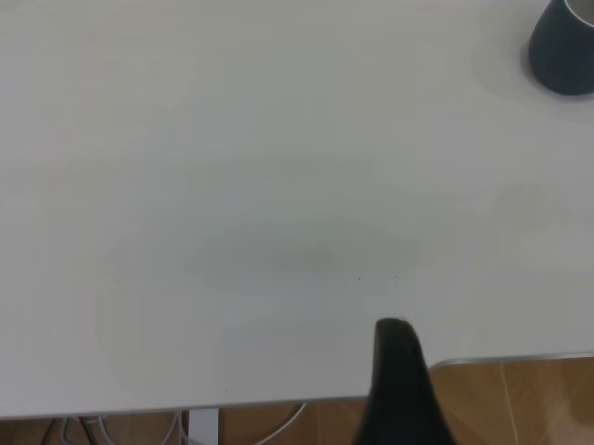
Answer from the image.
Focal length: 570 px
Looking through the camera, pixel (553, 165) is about 52.9 cm away.
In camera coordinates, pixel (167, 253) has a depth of 49.4 cm.
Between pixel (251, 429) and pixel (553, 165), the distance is 90.6 cm.
